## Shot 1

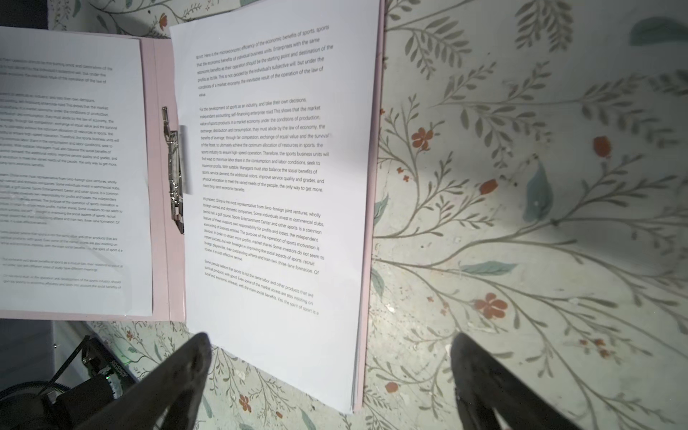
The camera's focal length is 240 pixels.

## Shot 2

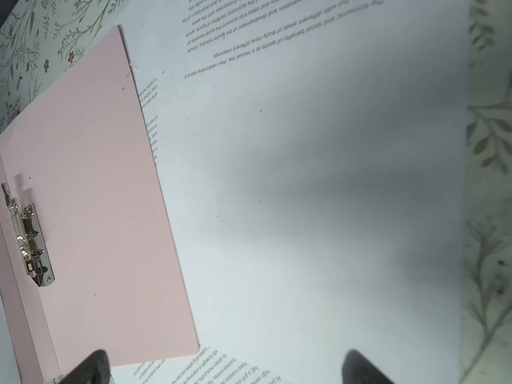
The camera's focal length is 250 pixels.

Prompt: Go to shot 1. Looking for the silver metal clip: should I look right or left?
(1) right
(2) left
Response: 2

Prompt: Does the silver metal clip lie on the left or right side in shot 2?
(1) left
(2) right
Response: 1

